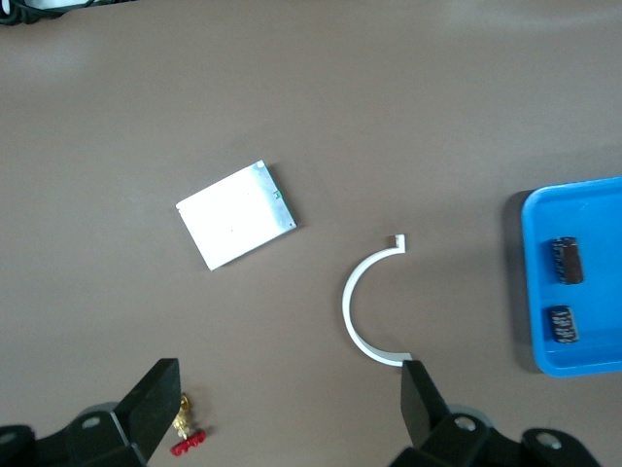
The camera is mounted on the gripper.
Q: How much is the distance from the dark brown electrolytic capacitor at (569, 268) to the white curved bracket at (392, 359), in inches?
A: approximately 10.6 in
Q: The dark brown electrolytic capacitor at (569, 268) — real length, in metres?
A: approximately 0.063 m
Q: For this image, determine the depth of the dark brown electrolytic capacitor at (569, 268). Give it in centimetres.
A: approximately 50.4 cm
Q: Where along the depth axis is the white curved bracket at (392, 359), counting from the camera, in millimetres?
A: approximately 526 mm
